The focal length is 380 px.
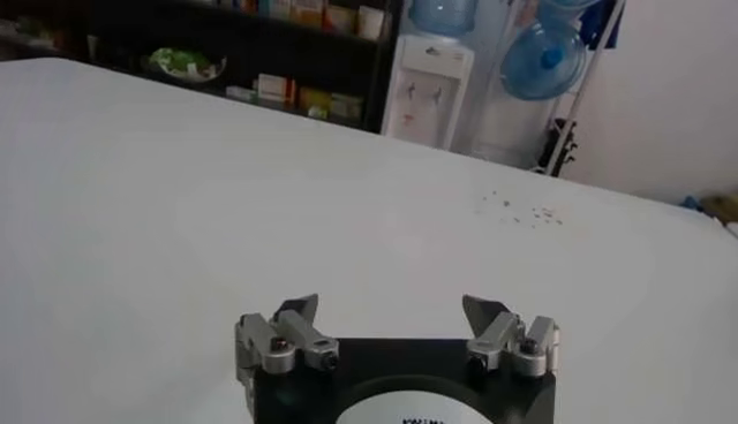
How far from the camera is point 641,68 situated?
1.604 meters

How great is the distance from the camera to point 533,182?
597mm

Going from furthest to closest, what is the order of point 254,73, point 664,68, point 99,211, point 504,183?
point 254,73 > point 664,68 > point 504,183 > point 99,211

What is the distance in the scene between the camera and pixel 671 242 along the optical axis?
500mm

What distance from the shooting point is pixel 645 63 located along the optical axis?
159.6 cm

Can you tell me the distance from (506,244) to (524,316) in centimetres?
11.2

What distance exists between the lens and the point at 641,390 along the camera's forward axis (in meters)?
0.280

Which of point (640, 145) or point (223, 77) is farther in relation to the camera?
point (223, 77)

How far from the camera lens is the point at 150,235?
335 mm

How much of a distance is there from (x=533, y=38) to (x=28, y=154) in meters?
1.469

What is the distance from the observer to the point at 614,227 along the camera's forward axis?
0.508 m

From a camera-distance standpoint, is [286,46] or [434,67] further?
[286,46]

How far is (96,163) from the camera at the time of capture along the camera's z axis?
42.5cm

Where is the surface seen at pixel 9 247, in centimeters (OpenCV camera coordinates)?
(-28.2, 2.4, 29.4)

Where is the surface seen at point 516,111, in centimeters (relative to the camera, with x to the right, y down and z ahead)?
(66.6, -49.1, 178.0)

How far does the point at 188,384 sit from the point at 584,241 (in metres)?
0.442

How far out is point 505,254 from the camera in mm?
407

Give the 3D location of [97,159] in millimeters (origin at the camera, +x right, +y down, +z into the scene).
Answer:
(-313, -64, 430)

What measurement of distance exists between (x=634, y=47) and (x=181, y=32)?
209.0cm

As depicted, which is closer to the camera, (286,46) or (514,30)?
(514,30)

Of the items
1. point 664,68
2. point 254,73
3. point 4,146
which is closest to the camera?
point 4,146

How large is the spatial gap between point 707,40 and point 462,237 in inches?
71.19

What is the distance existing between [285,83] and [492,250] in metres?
1.673
